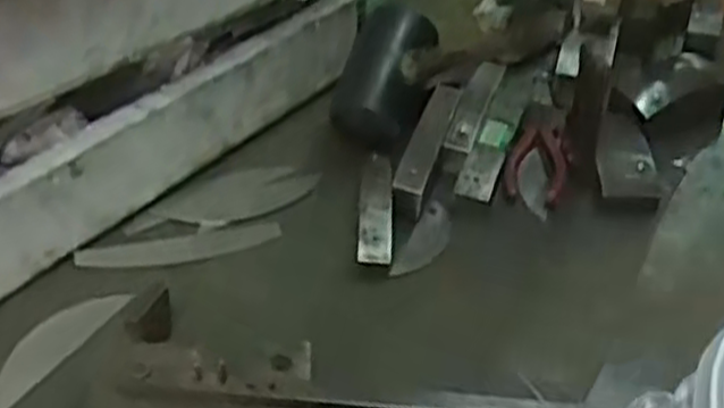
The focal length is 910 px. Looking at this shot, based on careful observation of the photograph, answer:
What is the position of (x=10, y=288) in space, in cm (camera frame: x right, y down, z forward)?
(-25.3, 6.1, 65.7)

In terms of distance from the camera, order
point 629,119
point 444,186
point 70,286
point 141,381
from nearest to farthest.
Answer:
point 141,381
point 70,286
point 444,186
point 629,119

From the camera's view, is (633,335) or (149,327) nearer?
(149,327)

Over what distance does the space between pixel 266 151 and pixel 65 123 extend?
0.221 metres

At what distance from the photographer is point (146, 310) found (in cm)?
60.4

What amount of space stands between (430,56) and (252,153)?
0.198 m

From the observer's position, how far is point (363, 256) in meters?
0.696

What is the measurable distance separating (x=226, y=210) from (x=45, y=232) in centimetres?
16.3

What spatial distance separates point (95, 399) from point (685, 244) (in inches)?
19.00

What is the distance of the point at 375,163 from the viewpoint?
29.53 inches

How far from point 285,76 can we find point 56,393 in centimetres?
37.3

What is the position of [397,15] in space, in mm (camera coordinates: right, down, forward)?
(29, -155, 746)

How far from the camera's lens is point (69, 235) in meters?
0.691

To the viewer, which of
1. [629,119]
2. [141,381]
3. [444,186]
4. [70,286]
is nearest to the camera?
[141,381]

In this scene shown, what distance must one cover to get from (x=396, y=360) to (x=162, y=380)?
0.188 m

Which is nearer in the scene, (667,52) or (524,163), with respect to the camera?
(524,163)

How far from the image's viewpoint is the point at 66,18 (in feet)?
2.004

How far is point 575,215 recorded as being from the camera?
31.07 inches

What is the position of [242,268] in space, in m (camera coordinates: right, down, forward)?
(-0.089, 0.048, 0.678)

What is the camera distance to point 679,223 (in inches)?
30.17

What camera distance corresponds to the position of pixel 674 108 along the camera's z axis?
0.903 meters

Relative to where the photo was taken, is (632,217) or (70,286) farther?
(632,217)

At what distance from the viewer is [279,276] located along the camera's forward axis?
2.228 feet
